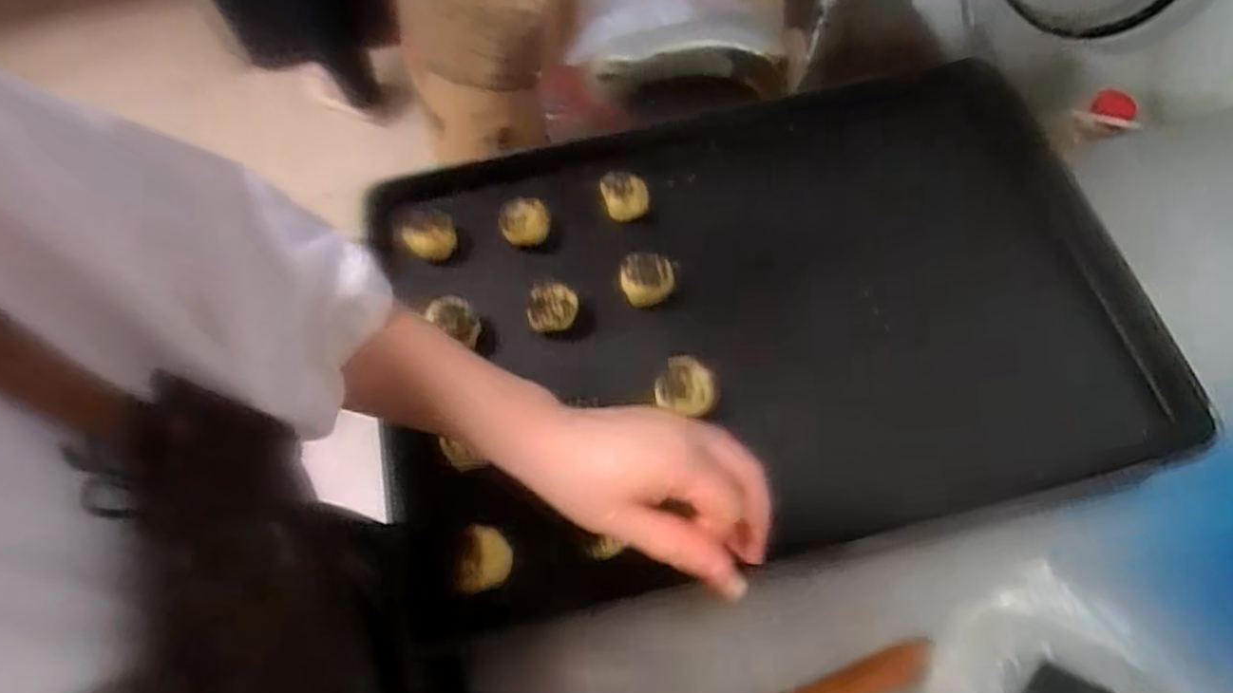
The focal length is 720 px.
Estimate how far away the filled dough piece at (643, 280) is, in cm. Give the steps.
Endpoints: (617, 280), (677, 280)
Physical span: about 4.9 cm
Span in pixels = 677 - 617 = 60 px
Distance from the camera = focal length * physical span / span in pixels = 720 * 4.9 / 60 = 58.8 cm
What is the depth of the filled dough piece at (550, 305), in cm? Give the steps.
Endpoints: (525, 308), (580, 308)
Physical span: about 4.4 cm
Span in pixels = 580 - 525 = 55 px
Distance from the camera = focal length * physical span / span in pixels = 720 * 4.4 / 55 = 57.6 cm
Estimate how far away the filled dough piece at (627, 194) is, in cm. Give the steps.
Endpoints: (599, 197), (651, 197)
Physical span: about 4.5 cm
Span in pixels = 651 - 599 = 52 px
Distance from the camera = focal length * physical span / span in pixels = 720 * 4.5 / 52 = 62.3 cm
